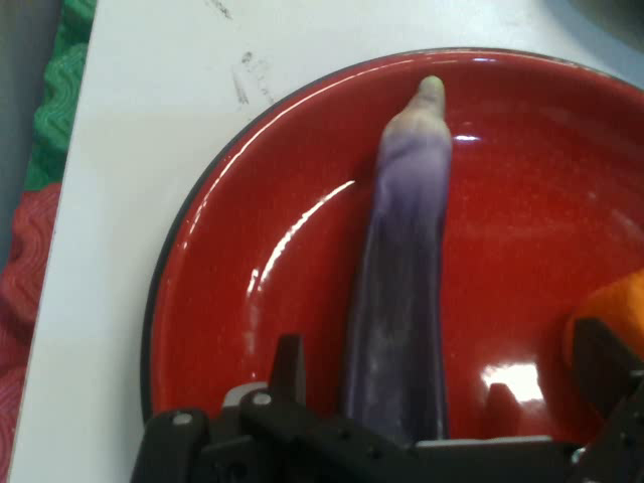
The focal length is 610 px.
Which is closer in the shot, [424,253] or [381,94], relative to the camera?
[424,253]

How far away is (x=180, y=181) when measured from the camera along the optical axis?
0.267 metres

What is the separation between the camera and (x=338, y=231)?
10.03 inches

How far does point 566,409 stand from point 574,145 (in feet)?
0.377

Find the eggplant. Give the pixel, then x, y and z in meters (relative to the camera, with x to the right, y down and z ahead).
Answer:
(403, 273), at (0.028, 0.011, 0.214)

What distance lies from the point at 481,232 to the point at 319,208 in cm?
7.0

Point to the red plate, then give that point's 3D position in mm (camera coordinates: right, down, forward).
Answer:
[252,252], at (-28, 5, 242)

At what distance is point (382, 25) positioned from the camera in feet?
1.032

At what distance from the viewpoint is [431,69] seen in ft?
0.850

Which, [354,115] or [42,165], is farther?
[42,165]

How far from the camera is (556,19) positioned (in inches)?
12.69

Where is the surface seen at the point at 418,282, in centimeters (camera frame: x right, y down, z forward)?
(3.3, 1.5, 21.2)

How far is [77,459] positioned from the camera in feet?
0.705

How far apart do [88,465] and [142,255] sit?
0.082m

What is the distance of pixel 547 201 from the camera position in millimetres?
267

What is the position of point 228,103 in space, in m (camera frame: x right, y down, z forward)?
(-0.044, -0.065, 0.288)

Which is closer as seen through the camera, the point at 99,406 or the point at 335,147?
the point at 99,406

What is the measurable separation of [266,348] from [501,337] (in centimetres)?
9.2

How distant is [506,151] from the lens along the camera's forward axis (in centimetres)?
27.4
